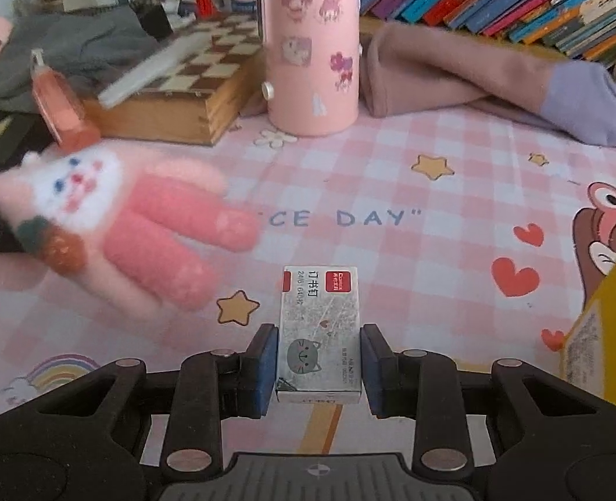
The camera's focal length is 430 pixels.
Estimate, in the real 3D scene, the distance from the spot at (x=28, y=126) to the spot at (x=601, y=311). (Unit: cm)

about 52.6 centimeters

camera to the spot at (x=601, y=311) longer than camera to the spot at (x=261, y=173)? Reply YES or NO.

NO

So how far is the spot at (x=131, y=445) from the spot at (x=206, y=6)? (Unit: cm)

about 55.6 centimeters

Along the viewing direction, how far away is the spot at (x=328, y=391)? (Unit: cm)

about 12.2 centimeters

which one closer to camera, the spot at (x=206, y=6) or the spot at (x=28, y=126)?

the spot at (x=28, y=126)

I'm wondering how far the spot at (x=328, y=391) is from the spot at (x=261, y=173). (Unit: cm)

about 24.3 centimeters

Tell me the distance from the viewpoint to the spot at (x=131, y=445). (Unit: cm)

about 7.0 centimeters

